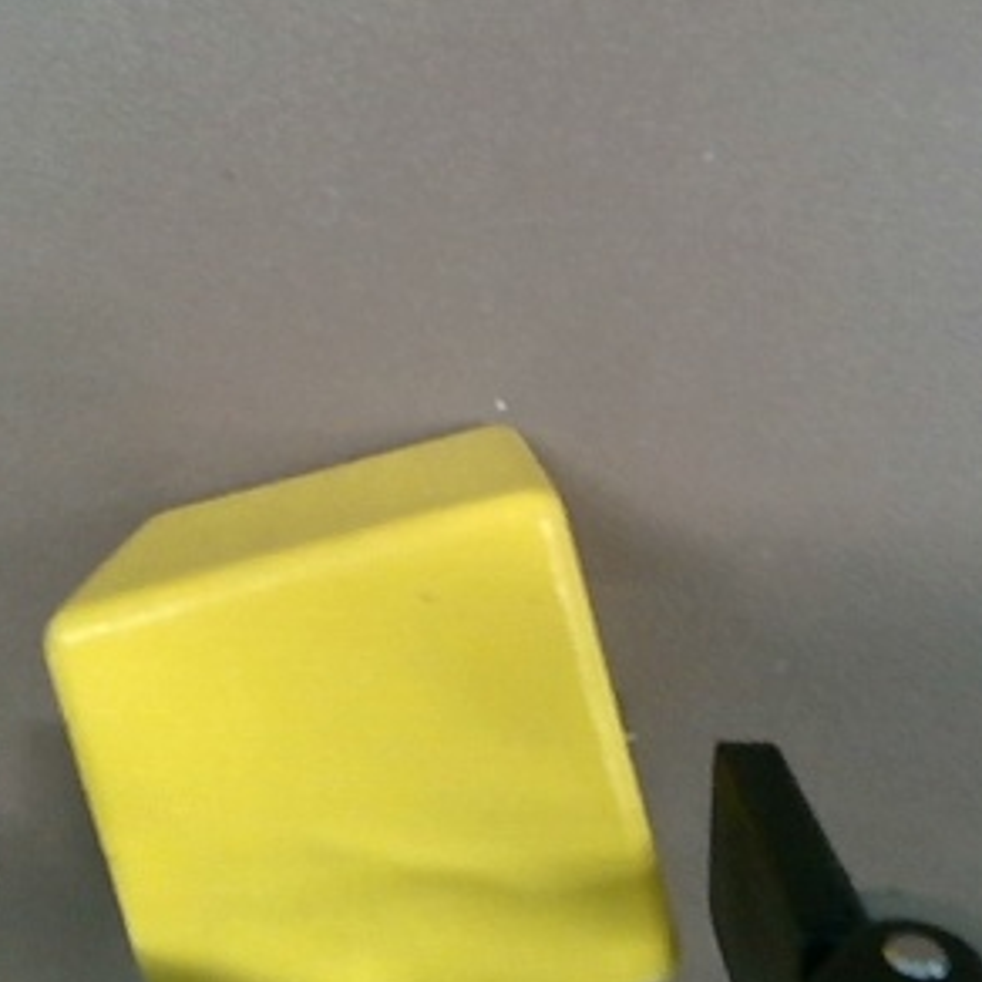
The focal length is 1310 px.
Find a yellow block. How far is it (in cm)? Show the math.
Position in the image: (331, 681)
Edges: (102, 834), (609, 696)
Apparent size = sqrt((609 - 102)^2 + (834 - 696)^2) = 525 px
Real size ≈ 4.8 cm
Distance from the camera = focal length * real size / apparent size = 1310 * 4.8 / 525 = 12.0 cm
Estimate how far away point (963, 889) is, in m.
0.170
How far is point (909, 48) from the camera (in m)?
0.164
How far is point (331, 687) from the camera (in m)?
0.119
